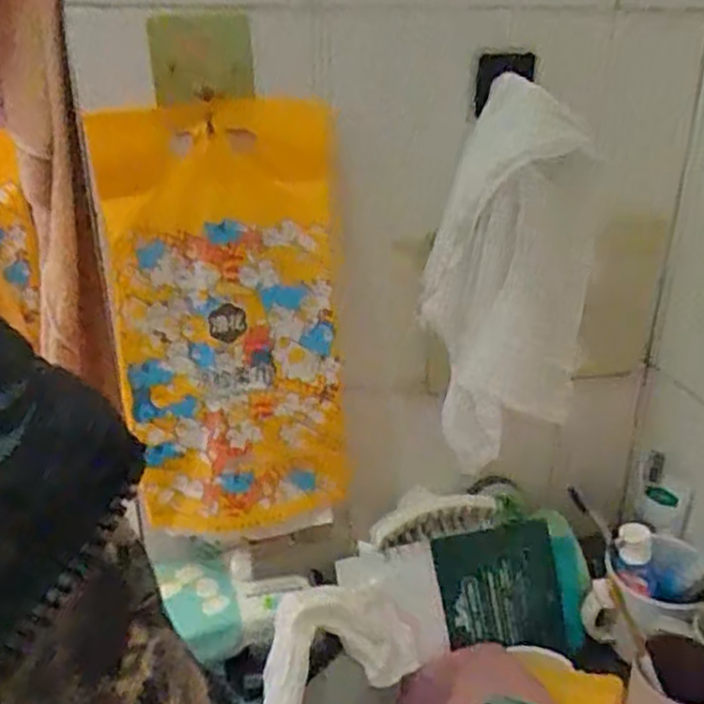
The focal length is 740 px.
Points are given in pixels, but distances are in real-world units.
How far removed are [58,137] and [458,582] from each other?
490 mm

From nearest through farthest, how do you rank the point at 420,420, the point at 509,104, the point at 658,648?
1. the point at 509,104
2. the point at 658,648
3. the point at 420,420

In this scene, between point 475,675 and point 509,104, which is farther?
point 475,675

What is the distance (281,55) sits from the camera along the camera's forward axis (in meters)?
0.643

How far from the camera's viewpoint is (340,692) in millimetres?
594

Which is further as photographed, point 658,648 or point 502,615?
point 502,615

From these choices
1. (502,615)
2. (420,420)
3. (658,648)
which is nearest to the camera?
(658,648)

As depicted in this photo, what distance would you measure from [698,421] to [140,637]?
0.580m

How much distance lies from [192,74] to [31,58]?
4.60 inches

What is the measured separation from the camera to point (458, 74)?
520 millimetres

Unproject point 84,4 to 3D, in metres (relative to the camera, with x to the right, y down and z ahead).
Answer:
(-0.191, -0.248, 0.526)

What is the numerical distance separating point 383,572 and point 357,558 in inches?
1.01

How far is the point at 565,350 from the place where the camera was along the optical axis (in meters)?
0.583

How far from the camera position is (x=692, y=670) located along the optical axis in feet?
1.861

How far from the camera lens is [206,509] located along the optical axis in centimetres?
60.7

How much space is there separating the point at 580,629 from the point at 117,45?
61.4 centimetres

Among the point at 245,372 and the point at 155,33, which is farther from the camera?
the point at 245,372

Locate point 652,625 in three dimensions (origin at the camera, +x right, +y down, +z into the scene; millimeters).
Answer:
(247, 225, 606)

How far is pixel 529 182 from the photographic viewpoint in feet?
1.810

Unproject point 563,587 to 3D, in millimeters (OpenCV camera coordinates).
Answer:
(188, 209, 655)

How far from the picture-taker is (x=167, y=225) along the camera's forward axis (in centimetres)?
56.7

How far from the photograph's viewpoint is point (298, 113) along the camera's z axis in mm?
547

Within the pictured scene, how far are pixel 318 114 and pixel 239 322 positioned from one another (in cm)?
17.1
